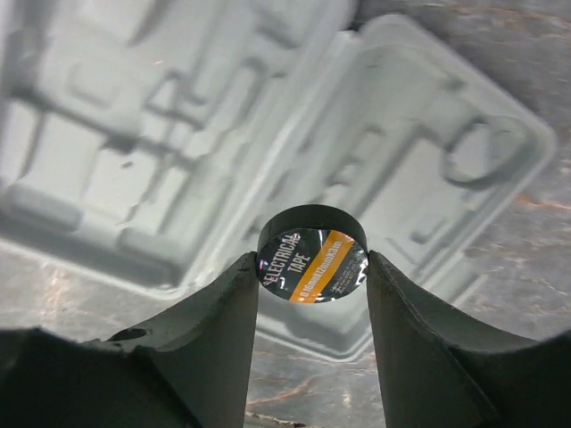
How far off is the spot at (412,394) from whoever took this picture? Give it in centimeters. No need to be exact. 7 centimeters
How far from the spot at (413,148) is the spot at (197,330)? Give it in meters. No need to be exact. 0.17 meters
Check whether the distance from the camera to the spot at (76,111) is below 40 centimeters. yes
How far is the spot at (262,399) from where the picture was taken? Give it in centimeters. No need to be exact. 34 centimeters
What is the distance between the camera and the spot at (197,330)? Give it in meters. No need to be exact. 0.08 meters
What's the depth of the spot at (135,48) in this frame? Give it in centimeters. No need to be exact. 18 centimeters
